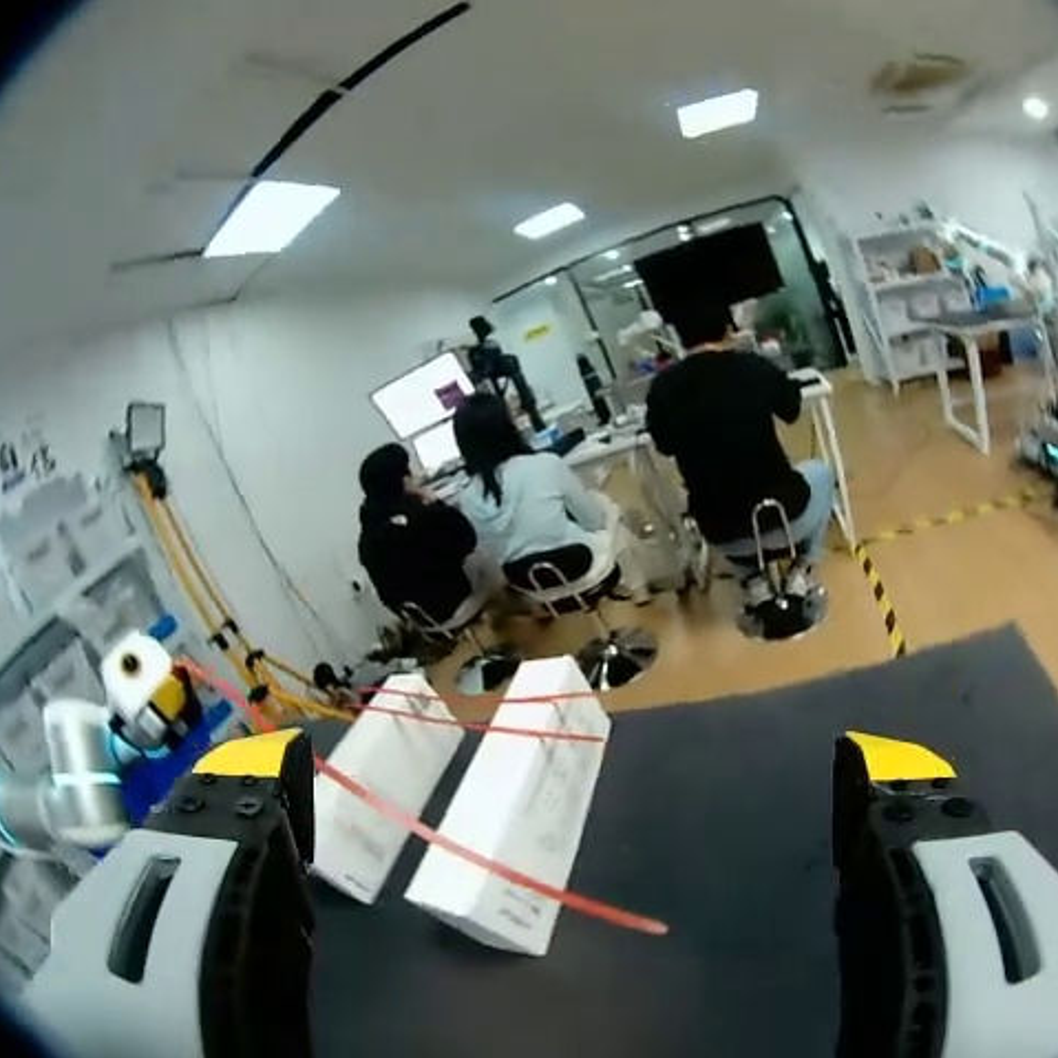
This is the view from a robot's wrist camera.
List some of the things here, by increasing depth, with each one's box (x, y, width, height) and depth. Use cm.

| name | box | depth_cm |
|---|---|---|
| white box | [406, 656, 204, 300] | 32.0 |
| white box | [311, 674, 153, 229] | 47.0 |
| black office chair | [504, 543, 154, 148] | 148.4 |
| white desk | [789, 367, 70, 179] | 152.1 |
| stool | [718, 499, 110, 142] | 162.8 |
| black television screen | [636, 223, 148, 124] | 177.6 |
| stool | [400, 594, 121, 102] | 213.0 |
| computer monitor | [371, 353, 104, 87] | 244.0 |
| computer monitor | [411, 420, 51, 57] | 267.3 |

